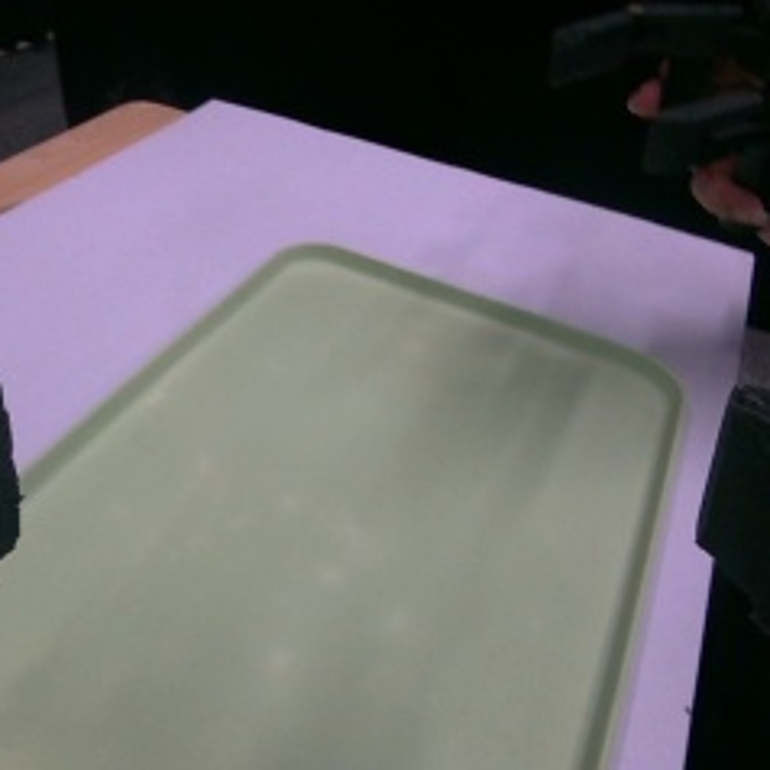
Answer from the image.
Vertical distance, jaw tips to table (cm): 19
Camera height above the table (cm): 27
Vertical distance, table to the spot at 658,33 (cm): 18
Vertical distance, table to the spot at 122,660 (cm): 0
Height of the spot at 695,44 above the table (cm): 18
